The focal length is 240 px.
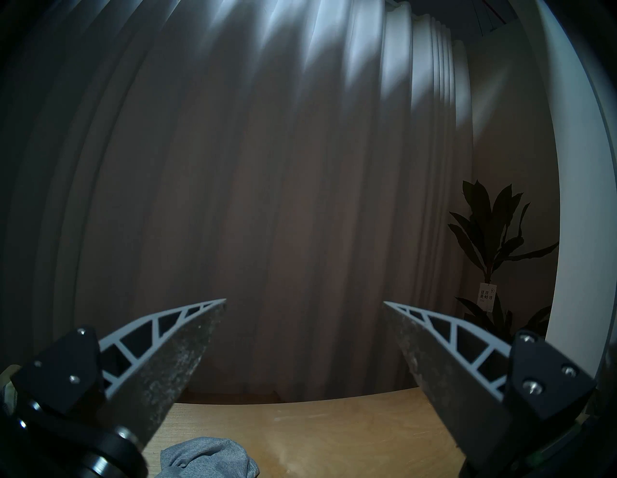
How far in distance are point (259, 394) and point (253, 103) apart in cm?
123.0

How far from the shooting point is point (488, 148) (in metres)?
1.360

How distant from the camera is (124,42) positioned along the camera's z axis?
0.700m

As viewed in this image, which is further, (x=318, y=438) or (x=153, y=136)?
(x=153, y=136)

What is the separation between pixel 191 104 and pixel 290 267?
76.0 centimetres

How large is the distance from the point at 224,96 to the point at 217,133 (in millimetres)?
168

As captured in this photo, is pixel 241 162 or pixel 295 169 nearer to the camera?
pixel 241 162

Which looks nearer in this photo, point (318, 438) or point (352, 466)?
point (352, 466)

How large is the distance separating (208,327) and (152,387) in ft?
0.114

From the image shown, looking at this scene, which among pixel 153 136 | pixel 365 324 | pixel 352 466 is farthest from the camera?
pixel 365 324

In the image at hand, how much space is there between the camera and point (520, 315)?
102.7 centimetres

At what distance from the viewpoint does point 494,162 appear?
131.8 centimetres

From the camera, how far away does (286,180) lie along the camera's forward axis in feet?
3.256

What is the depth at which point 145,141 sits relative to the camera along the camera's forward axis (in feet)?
2.549

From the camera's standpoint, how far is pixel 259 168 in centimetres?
95.1

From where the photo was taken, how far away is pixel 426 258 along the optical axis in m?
1.209

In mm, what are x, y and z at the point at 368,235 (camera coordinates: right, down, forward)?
(296, -8, 1085)

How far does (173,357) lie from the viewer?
0.074m

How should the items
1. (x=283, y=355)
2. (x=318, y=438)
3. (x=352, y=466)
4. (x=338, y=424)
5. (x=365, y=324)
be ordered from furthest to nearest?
(x=365, y=324) > (x=283, y=355) > (x=338, y=424) > (x=318, y=438) > (x=352, y=466)

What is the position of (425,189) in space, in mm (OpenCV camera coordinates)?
(633, -256, 1193)

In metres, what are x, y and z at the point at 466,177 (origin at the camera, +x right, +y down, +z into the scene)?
(1.019, -0.383, 1.373)

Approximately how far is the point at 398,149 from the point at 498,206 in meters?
0.542

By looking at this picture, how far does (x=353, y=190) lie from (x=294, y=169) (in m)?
0.280
